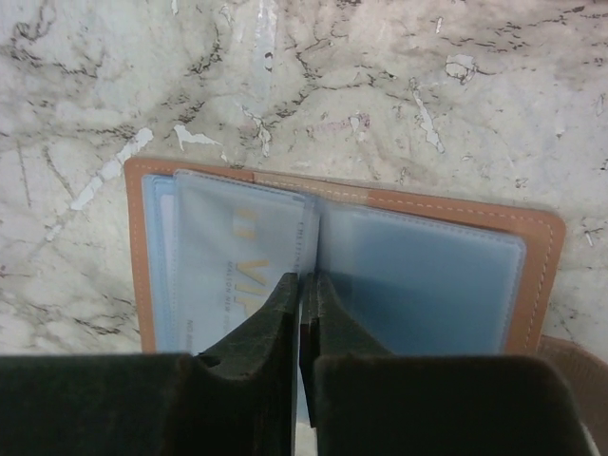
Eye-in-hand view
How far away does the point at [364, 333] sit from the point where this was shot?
It's 89 millimetres away.

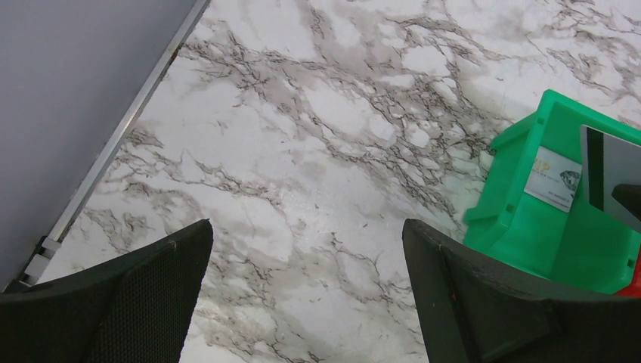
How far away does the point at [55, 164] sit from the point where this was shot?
It's 328 millimetres away.

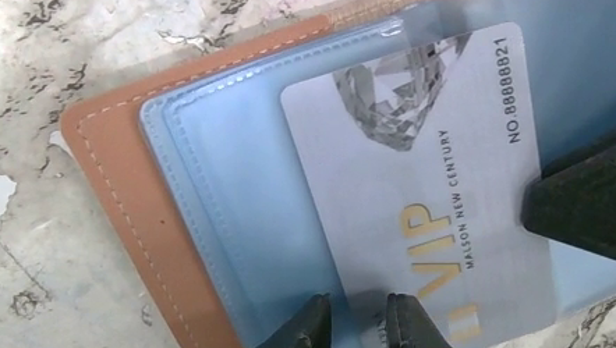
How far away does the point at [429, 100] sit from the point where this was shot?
It's 136 millimetres away.

